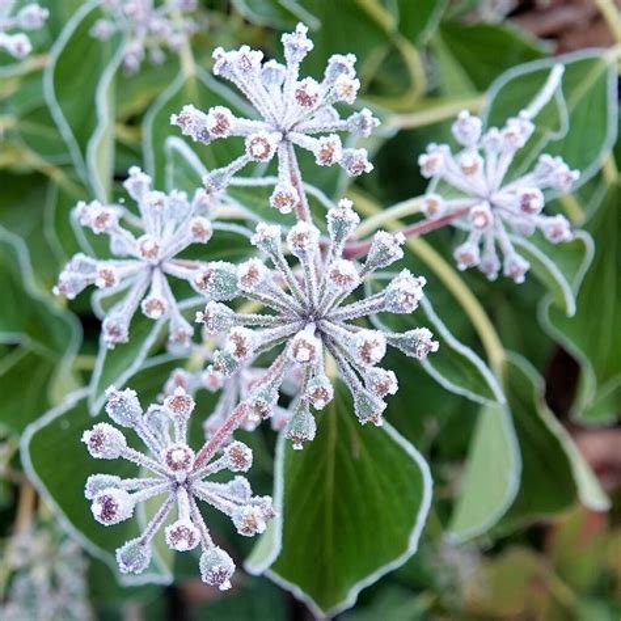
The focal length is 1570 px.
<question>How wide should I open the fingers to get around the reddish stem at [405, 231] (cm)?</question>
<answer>0.2 centimeters</answer>
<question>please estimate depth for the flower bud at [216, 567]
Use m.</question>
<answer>0.249 meters</answer>
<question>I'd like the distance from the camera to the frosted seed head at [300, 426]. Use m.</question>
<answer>0.256 meters</answer>
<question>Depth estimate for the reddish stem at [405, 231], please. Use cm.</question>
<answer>29.4 centimeters</answer>
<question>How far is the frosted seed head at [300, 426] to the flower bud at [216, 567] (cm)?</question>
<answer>2.7 centimeters</answer>
